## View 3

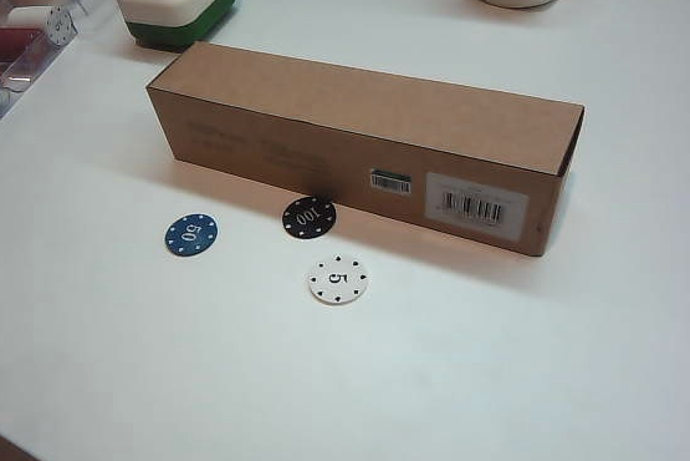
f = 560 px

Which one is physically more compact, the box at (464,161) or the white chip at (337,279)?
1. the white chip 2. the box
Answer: 1. the white chip
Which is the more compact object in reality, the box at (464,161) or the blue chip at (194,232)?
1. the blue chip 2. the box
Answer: 1. the blue chip
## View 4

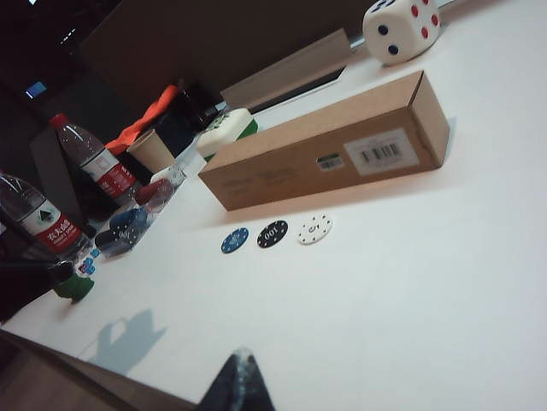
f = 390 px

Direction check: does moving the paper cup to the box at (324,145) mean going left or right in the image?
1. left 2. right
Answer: 2. right
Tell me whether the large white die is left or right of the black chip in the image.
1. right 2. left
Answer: 1. right
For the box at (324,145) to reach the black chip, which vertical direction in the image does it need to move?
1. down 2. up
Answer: 1. down
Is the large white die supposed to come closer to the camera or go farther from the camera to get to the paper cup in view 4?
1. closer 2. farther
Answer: 2. farther
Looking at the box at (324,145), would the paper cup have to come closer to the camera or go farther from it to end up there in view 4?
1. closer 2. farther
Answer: 1. closer
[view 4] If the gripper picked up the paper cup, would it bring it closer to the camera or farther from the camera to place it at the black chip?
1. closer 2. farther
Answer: 1. closer
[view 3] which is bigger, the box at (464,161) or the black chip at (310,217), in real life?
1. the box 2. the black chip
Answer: 1. the box
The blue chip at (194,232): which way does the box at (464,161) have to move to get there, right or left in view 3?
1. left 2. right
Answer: 1. left
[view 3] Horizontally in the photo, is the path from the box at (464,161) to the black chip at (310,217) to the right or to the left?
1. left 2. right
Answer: 1. left
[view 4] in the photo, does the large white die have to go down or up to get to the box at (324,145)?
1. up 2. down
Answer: 2. down
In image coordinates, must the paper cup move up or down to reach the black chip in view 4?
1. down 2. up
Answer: 1. down
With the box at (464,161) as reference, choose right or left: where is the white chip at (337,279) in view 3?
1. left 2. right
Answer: 1. left
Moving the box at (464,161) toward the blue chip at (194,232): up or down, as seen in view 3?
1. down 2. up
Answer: 1. down
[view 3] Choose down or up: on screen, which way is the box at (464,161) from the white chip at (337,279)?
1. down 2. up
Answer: 2. up
